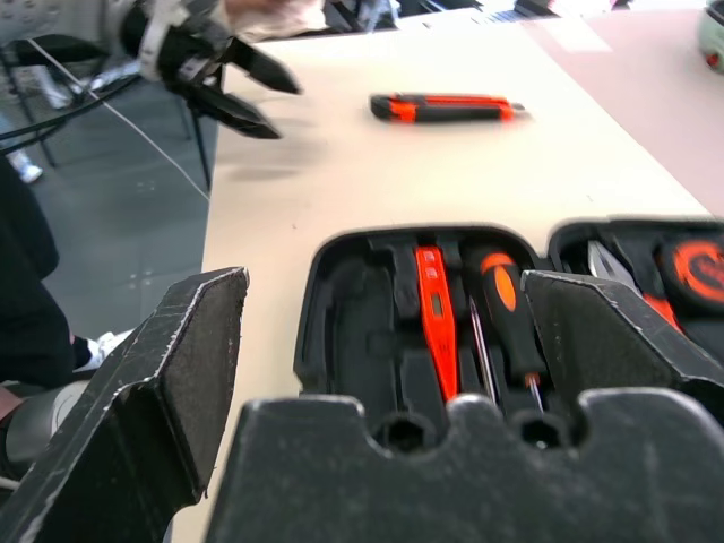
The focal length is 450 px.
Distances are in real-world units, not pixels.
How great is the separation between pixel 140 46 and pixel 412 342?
316mm

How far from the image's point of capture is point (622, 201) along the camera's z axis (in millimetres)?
352

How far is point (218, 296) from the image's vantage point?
0.270 feet

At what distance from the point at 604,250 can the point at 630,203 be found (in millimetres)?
98

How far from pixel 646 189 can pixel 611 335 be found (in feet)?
1.176

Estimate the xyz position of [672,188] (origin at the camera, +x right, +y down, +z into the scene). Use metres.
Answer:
(0.255, -0.064, 0.363)

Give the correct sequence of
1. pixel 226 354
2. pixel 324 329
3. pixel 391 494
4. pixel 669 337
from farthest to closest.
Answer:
pixel 324 329, pixel 226 354, pixel 669 337, pixel 391 494

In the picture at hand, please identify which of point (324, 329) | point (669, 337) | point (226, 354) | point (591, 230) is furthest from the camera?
point (591, 230)

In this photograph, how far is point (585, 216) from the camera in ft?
1.119

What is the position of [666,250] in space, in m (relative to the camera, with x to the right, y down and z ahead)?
(0.193, -0.010, 0.279)

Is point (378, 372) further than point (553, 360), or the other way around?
point (378, 372)

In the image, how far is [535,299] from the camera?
96mm

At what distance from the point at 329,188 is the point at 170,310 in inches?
12.35

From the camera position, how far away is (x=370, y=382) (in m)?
0.246

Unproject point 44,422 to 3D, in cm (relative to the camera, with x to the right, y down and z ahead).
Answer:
(-24.4, 12.2, 34.8)

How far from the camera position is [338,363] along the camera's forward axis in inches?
9.98

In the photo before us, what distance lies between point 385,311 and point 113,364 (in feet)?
0.729

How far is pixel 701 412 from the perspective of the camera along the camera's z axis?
5.1 cm

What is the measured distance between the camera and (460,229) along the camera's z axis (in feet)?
0.965

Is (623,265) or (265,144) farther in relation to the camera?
(265,144)

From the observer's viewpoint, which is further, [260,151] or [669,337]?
[260,151]

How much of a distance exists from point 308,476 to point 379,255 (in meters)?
0.251

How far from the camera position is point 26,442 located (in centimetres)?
34.4
